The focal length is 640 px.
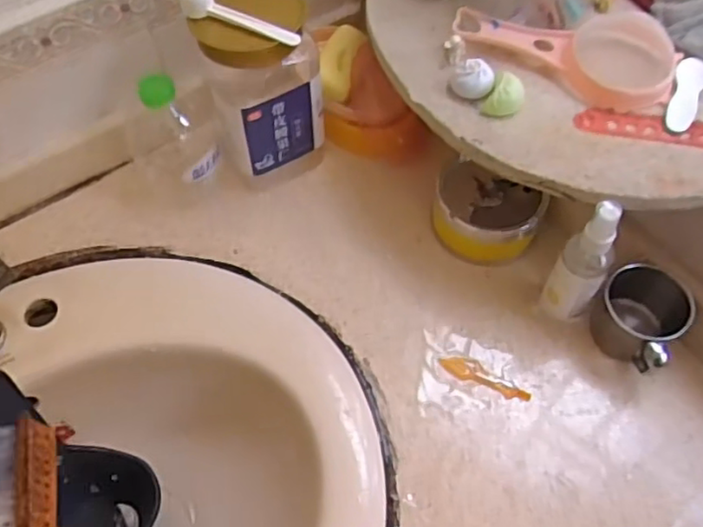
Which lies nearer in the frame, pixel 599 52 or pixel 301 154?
pixel 599 52

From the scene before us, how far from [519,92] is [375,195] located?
0.631ft

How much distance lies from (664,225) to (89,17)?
1.685ft

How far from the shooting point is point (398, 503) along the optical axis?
49.1 centimetres

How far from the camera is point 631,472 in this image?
50.4cm

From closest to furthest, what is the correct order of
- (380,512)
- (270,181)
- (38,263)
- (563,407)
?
(380,512)
(563,407)
(38,263)
(270,181)

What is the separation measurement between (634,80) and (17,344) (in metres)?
0.55

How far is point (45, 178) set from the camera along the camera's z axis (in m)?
0.63

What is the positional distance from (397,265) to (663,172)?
0.24m

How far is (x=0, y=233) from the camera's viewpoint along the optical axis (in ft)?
2.05

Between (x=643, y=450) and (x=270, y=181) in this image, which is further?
(x=270, y=181)

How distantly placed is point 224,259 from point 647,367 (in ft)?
1.25

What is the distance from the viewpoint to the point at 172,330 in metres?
0.55

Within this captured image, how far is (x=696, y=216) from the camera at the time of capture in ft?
1.62

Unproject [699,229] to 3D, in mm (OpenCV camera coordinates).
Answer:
(267, -26, 501)

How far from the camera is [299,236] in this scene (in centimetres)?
62.3

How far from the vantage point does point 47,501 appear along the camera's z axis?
0.40m

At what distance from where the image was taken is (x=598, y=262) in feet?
1.65

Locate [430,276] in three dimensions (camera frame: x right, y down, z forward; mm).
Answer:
(73, 13, 603)

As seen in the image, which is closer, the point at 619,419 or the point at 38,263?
the point at 619,419

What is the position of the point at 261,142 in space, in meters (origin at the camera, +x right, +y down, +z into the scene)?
(-0.084, -0.113, 0.595)

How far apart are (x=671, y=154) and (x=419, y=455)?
11.77 inches

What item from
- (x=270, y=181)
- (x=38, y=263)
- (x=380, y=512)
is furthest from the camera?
(x=270, y=181)
